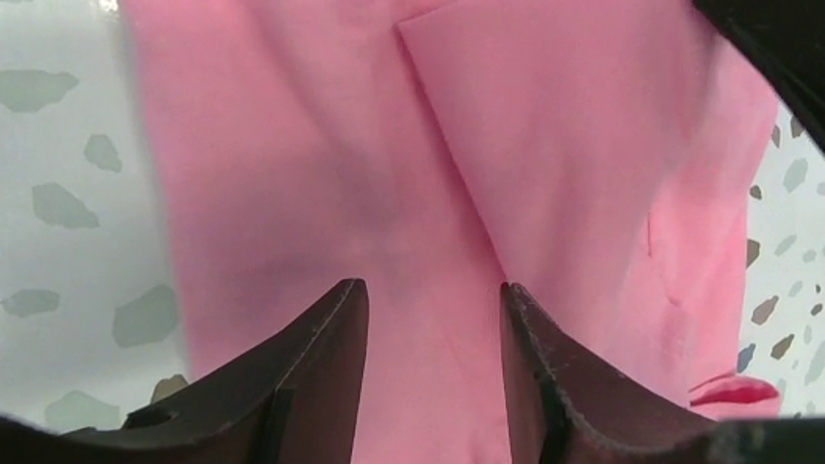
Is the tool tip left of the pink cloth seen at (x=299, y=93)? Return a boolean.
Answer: false
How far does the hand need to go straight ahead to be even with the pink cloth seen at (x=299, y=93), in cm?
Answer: 4.8 centimeters
